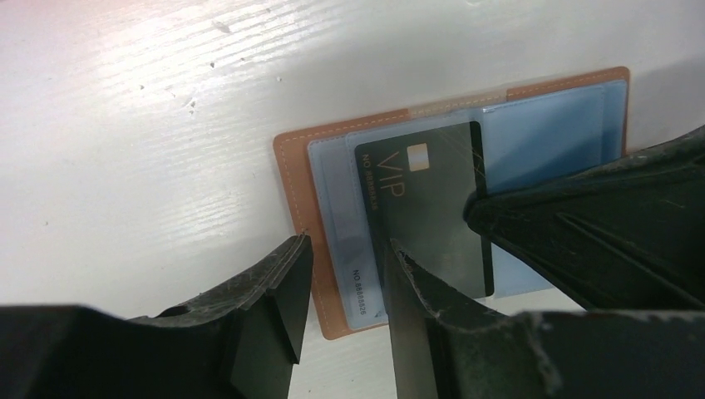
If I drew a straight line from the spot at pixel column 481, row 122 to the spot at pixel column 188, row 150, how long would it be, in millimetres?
roughly 123 mm
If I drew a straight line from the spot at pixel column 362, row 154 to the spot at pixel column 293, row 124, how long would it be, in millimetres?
roughly 31 mm
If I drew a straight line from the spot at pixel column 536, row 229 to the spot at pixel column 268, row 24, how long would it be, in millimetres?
roughly 129 mm
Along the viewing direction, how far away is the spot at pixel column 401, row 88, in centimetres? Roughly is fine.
roughly 15 cm
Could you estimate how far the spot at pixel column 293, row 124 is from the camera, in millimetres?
roughly 148 mm
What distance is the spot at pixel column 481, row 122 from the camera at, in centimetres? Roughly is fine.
roughly 15 cm
